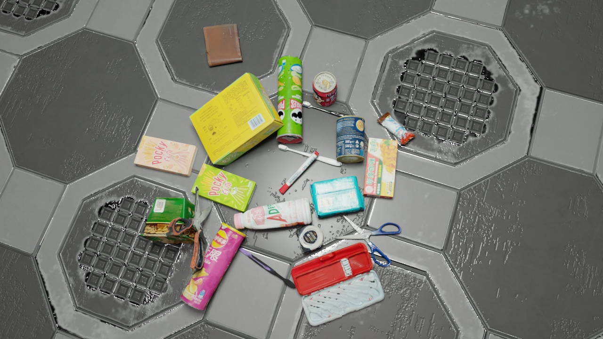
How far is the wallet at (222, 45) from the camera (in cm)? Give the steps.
Edges: (219, 25), (225, 64)
Real span ≈ 11.7 cm
Span in the image = √((225 - 219)² + (64 - 25)²) = 39 px
Focal length ≈ 430 px
Depth = focal length × real span / span in the image = 430 × 11.7 / 39 = 129.0 cm
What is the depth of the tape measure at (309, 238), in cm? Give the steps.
Edges: (306, 225), (315, 249)
Real span ≈ 6.6 cm
Span in the image = √((315 - 306)² + (249 - 225)²) = 26 px
Depth = focal length × real span / span in the image = 430 × 6.6 / 26 = 109.2 cm
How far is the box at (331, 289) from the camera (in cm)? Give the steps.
Edges: (296, 289), (372, 260)
Real span ≈ 20.2 cm
Span in the image = √((372 - 296)² + (289 - 260)²) = 81 px
Depth = focal length × real span / span in the image = 430 × 20.2 / 81 = 107.2 cm
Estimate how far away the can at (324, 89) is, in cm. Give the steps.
Edges: (324, 71), (324, 107)
Real span ≈ 9.6 cm
Span in the image = 107 - 71 = 36 px
Depth = focal length × real span / span in the image = 430 × 9.6 / 36 = 114.7 cm
